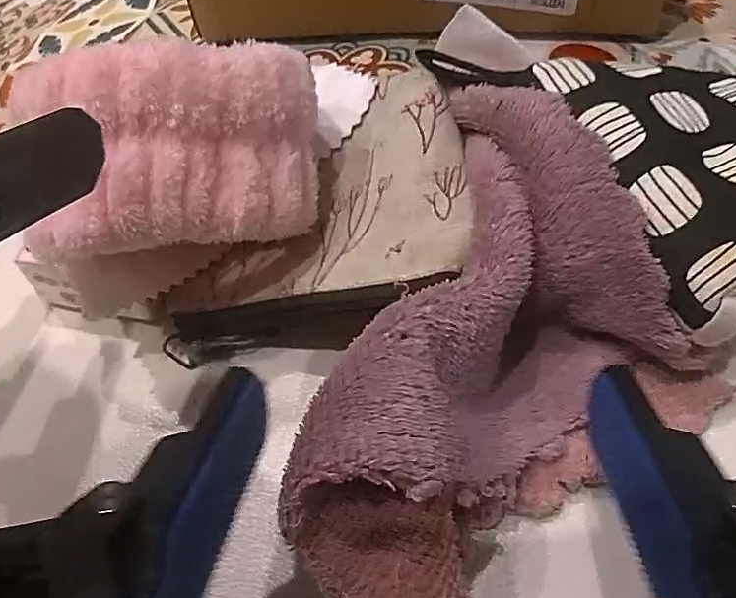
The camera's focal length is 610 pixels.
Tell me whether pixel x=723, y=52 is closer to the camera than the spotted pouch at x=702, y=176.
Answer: no
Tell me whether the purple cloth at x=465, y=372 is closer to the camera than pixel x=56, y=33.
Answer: yes
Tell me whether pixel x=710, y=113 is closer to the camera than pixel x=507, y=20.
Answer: yes
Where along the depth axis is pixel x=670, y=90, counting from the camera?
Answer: 14.8cm
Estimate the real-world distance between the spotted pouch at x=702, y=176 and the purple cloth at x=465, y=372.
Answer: 7.4cm
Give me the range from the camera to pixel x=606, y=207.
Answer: 13.5cm
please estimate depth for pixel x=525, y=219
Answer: 13.9cm
